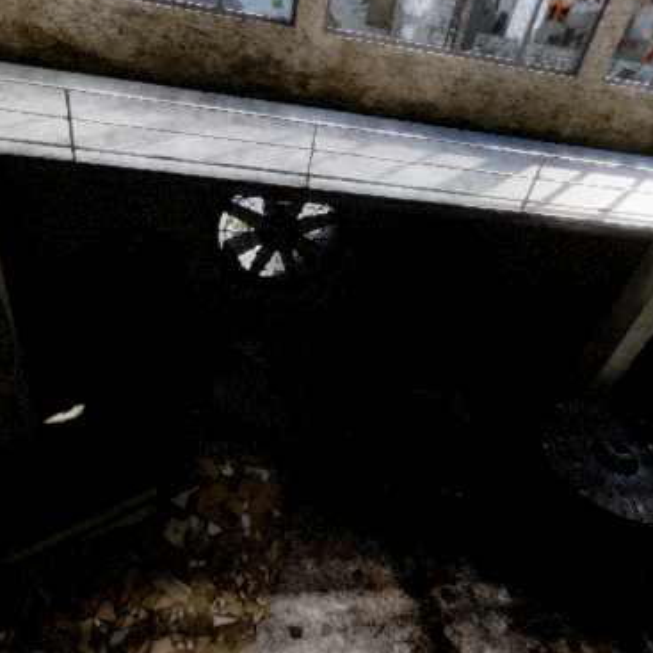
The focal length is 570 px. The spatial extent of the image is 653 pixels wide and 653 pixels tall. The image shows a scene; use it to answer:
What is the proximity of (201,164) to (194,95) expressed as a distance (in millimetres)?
2075

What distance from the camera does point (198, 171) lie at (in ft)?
19.8

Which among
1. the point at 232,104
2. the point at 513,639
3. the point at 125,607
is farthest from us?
the point at 232,104

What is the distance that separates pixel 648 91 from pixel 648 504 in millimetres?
6018

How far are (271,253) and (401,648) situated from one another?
6168 millimetres

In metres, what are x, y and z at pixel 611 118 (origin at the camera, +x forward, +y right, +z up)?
(8.90, 4.31, 3.11)

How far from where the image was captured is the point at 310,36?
7.64m

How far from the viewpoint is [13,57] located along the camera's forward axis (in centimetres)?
734

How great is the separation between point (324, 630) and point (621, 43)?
3846 centimetres

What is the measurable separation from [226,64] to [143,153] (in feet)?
8.56

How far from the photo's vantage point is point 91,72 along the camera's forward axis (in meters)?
7.55

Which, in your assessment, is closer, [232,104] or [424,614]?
[424,614]

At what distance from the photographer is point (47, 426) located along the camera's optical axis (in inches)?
317

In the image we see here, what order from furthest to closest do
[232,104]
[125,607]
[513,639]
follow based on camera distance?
[232,104]
[513,639]
[125,607]

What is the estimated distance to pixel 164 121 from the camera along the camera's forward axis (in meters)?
6.86

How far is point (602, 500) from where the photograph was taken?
651cm

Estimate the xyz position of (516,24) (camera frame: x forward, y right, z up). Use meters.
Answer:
(29.63, 9.48, 14.88)

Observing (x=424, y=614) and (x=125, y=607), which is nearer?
(x=125, y=607)

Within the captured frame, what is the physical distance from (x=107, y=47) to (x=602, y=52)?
262 inches

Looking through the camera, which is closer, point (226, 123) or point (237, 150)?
point (237, 150)

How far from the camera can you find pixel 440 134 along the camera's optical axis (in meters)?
8.34

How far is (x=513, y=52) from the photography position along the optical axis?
30456 mm

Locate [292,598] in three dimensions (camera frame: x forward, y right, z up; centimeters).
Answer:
(671, -41, -335)
